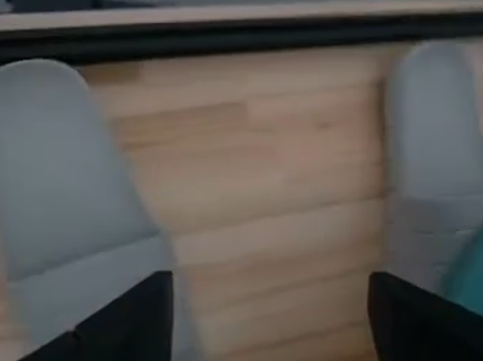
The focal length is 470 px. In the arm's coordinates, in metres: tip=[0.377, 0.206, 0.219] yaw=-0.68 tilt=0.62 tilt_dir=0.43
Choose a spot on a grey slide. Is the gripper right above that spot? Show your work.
Grey slide: pixel (78, 178)
Spot straight below the gripper: (144, 307)
Gap right in the image ~ -0.050 m
Gap up in the image ~ 0.081 m
Image right, in the arm's axes = (cos(yaw), sin(yaw)) = (cos(-0.68), sin(-0.68)) = (0.778, -0.629)
Image up, in the arm's axes = (-sin(yaw), cos(yaw)) = (0.629, 0.778)
Move = gap right * image right + gap up * image up = -0.050 * (0.778, -0.629) + 0.081 * (0.629, 0.778) = (0.012, 0.094) m
Target = tip + move = (0.377, 0.206) + (0.012, 0.094) = (0.389, 0.300) m
Distance to move = sqrt(0.012**2 + 0.094**2) = 0.095 m
Lined up (within 0.02 m)? 0.095 >= 0.02, so no
